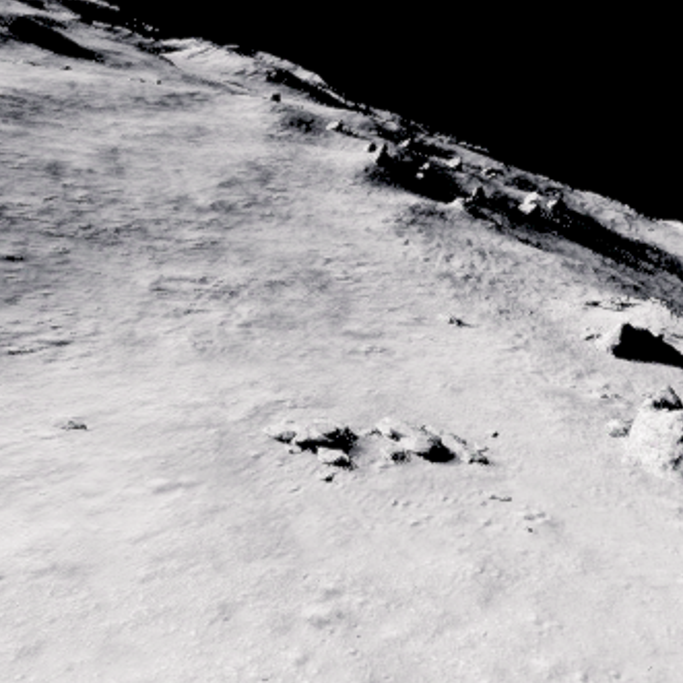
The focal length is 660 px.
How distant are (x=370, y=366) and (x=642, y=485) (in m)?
13.1

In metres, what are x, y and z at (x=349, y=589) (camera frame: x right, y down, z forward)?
(0.06, 4.77, 13.95)

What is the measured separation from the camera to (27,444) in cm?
1786

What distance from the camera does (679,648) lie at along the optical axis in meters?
13.7

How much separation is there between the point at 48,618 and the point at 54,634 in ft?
1.50

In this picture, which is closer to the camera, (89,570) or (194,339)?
(89,570)

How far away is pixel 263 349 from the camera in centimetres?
3177

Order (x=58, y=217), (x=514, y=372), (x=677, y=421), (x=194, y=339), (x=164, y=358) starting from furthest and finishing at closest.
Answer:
1. (x=58, y=217)
2. (x=514, y=372)
3. (x=194, y=339)
4. (x=164, y=358)
5. (x=677, y=421)

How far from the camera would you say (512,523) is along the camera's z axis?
18044 mm

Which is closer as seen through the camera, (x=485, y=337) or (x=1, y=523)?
(x=1, y=523)

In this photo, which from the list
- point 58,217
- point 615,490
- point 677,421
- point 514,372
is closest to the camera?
point 615,490

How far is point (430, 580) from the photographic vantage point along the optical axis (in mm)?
14691

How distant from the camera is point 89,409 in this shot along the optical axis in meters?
21.1

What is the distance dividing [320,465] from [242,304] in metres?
21.3

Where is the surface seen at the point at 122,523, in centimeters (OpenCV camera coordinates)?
(-495, 397, 1497)

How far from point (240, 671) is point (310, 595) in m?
2.55

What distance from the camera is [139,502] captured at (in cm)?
1598

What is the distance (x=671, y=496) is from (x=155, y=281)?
2803cm

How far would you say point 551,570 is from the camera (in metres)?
15.9

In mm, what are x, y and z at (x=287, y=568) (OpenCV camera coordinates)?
(-1195, 4548, 14305)

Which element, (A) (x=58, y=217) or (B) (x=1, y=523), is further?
(A) (x=58, y=217)

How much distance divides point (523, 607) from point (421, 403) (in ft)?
45.6

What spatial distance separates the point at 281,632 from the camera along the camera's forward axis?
12.3 metres
